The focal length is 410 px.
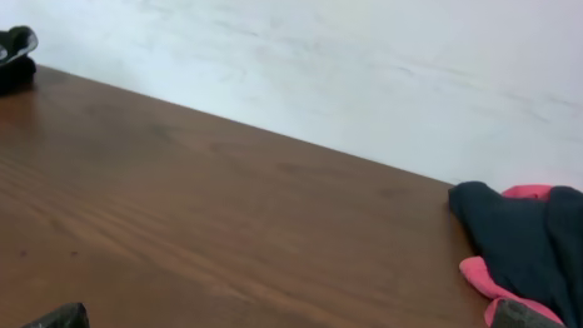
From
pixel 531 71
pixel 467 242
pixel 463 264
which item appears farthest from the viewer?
pixel 531 71

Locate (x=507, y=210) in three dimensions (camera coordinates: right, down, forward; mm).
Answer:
(253, 55, 474)

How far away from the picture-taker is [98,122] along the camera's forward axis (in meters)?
0.561

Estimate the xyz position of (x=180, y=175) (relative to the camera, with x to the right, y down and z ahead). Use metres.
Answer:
(-0.131, 0.014, 0.478)

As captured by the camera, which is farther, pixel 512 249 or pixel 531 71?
pixel 531 71

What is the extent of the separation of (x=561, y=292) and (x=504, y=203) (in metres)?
0.158

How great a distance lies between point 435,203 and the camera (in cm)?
54.0

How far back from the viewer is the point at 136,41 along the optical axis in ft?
2.134

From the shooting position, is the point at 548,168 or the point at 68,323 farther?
the point at 548,168

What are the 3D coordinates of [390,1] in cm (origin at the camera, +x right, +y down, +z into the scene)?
(12.8, -20.8, 53.4)

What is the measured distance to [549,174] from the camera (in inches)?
22.11

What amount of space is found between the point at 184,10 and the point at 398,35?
31.2 cm

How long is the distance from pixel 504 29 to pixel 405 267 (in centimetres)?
32.7

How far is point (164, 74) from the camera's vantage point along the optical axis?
0.659m

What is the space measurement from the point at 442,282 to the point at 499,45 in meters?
0.315

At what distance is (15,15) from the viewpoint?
2.273 feet

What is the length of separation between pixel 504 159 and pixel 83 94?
0.636 meters

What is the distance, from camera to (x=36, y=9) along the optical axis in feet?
2.222

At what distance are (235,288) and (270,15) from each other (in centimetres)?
39.7

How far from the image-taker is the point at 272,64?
0.606 meters

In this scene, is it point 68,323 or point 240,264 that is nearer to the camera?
point 68,323

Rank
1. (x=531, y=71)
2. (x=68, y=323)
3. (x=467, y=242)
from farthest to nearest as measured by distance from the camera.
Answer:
1. (x=531, y=71)
2. (x=467, y=242)
3. (x=68, y=323)

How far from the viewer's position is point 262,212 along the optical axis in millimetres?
444
